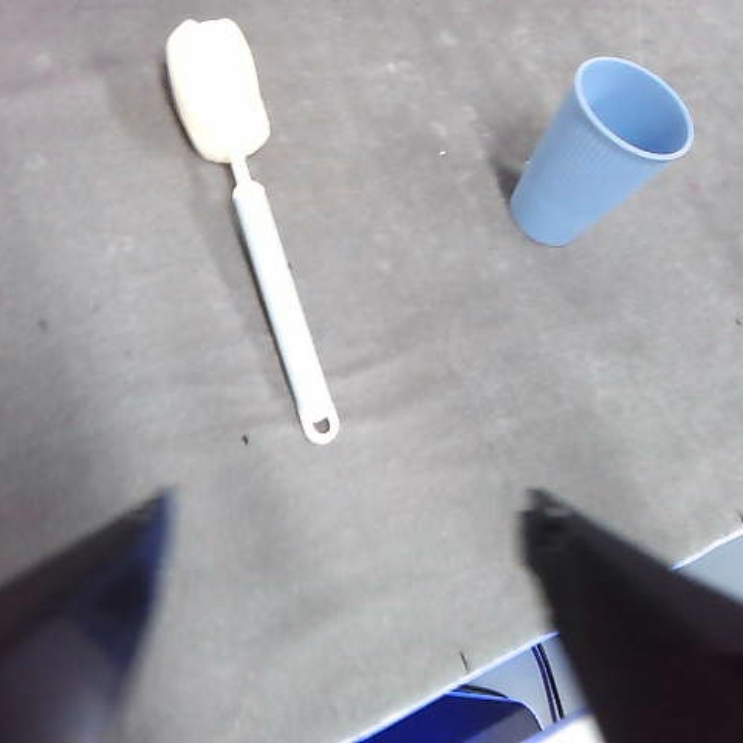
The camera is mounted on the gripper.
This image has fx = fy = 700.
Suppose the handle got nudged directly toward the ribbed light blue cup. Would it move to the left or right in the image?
right
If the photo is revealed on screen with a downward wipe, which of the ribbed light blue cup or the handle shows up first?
the ribbed light blue cup
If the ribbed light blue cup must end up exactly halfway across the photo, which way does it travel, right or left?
left
